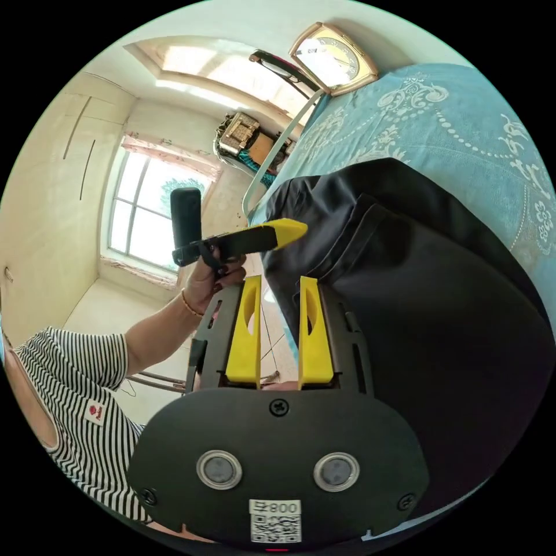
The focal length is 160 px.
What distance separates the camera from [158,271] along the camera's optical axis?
12.245ft

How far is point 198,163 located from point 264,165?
2.774m

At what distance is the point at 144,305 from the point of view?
11.857 ft

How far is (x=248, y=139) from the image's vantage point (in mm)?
1843

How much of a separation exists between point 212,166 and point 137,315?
4.109 metres

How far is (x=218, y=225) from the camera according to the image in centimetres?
348.2

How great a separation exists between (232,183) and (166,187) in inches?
61.43

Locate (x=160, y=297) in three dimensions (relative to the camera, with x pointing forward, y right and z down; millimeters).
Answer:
(3979, -3473, 413)

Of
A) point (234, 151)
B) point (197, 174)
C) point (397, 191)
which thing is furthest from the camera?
point (197, 174)

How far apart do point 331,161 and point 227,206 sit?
3368mm

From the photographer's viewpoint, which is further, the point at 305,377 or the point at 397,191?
the point at 397,191

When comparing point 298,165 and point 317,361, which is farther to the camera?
point 298,165

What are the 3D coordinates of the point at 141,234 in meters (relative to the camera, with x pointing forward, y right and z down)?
(3.251, -3.651, -1.271)

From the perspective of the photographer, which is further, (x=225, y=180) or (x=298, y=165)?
(x=225, y=180)

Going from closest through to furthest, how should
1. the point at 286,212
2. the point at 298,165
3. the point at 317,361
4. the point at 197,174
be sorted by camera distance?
1. the point at 317,361
2. the point at 286,212
3. the point at 298,165
4. the point at 197,174

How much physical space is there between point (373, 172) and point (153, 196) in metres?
4.436

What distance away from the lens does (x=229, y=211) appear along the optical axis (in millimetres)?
3323

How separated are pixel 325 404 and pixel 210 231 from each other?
160.13 inches

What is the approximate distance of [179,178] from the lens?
266.4cm

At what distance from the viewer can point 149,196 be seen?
9.043 feet

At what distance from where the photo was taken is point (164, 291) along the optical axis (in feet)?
12.855

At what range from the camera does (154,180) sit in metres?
2.545

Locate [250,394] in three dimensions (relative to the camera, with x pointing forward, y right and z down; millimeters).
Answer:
(48, -10, 38)
